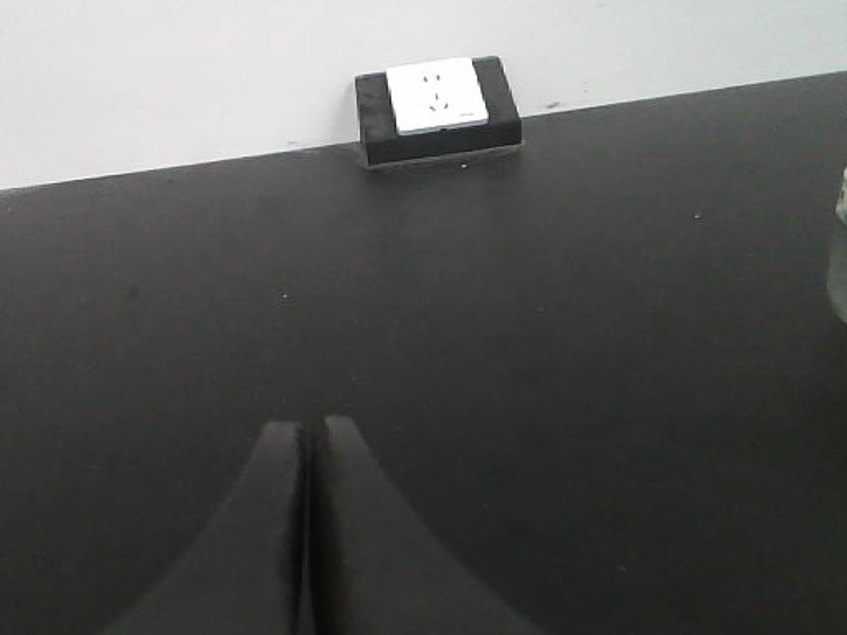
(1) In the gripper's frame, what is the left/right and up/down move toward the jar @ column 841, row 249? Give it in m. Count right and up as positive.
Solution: (0.272, -0.070)
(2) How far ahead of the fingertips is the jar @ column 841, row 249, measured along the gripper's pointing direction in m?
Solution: 0.279
